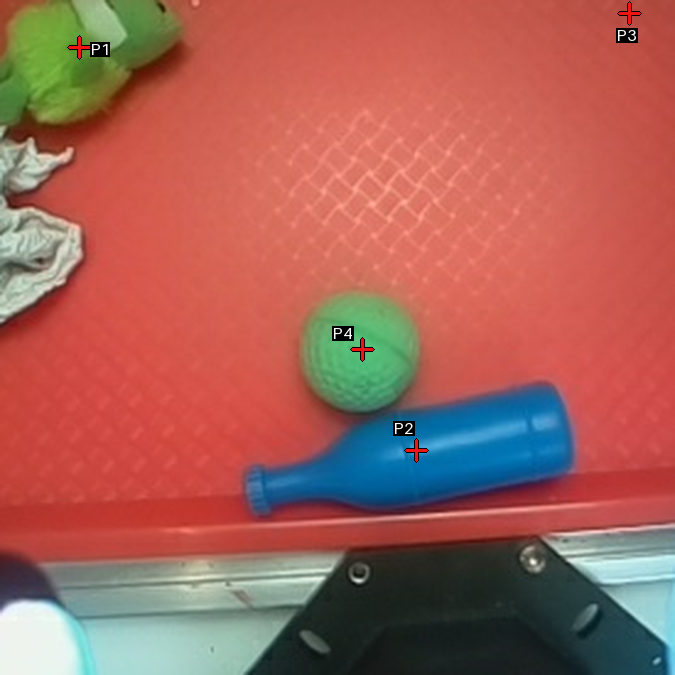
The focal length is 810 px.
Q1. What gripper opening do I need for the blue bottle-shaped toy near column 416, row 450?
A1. approximately 3.2 centimetres

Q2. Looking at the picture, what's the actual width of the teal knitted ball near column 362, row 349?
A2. approximately 4.0 centimetres

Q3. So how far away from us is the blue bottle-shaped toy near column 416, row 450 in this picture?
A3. approximately 26.5 centimetres

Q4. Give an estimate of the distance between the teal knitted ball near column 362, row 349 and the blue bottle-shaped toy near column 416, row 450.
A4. approximately 3.8 centimetres

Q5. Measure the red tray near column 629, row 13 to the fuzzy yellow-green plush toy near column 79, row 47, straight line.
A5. approximately 20.0 centimetres

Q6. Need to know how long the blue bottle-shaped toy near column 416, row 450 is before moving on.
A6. approximately 11.0 centimetres

